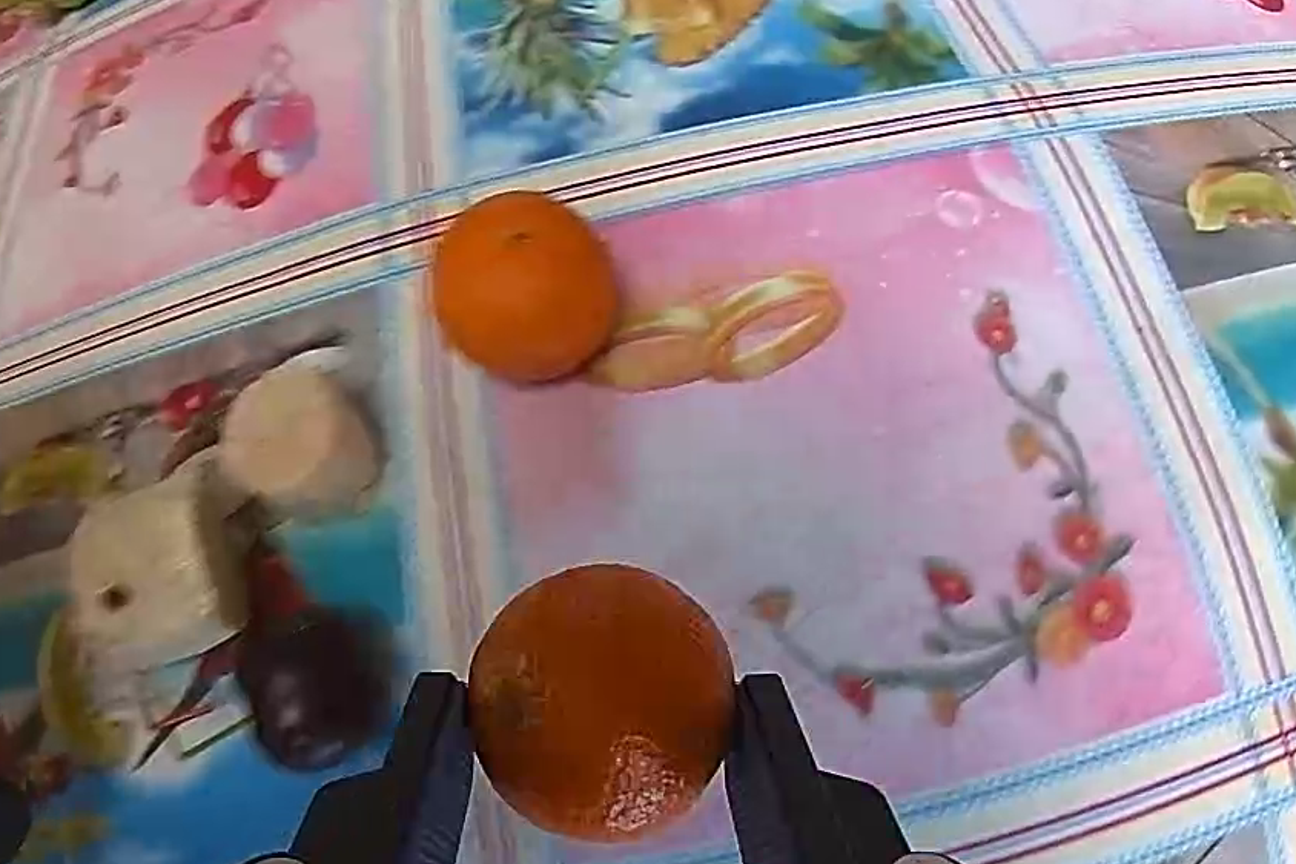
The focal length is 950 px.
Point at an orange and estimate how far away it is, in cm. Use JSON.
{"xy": [605, 686], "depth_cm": 10.8}
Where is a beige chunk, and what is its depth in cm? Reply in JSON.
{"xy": [298, 444], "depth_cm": 16.7}
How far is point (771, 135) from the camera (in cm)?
20.4
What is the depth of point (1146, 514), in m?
0.155
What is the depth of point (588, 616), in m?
0.113
